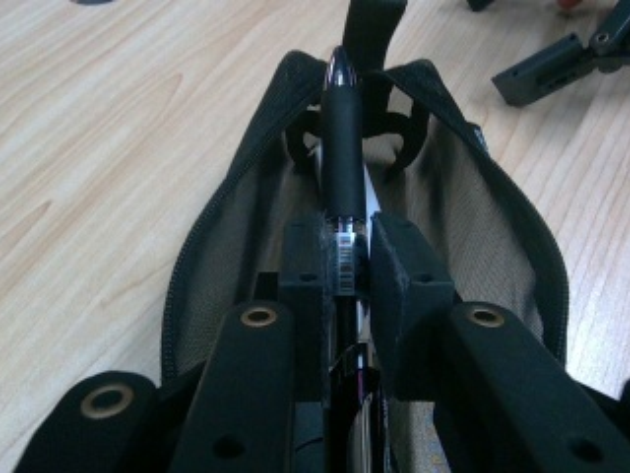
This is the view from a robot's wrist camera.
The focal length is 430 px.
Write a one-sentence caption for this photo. A robotic gripper closes around a pen in an open pouch on a wood-grain table.
Find the real distance, not the image one, between the point at 343,160 and the point at 353,300. [centimetres] 3.8cm.
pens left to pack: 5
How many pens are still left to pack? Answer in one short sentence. There are 5 pens left to pack.
From the viewpoint of this shot, is the point at 357,326 under 6cm away? Write 1 for yes and 0 for no. 0
Would the point at 335,133 be more than 5cm from the camera in this shot? Write 1 for yes and 0 for no. 1
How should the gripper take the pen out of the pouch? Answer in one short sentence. Hold it gently but firmly by the barrel and lift it clear of the pouch's edges.
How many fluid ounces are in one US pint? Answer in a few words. 16 US fluid ounces
Estimate depth: the point at 343,160. [centimetres] 11.3cm.
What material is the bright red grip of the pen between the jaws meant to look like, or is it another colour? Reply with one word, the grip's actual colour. Black
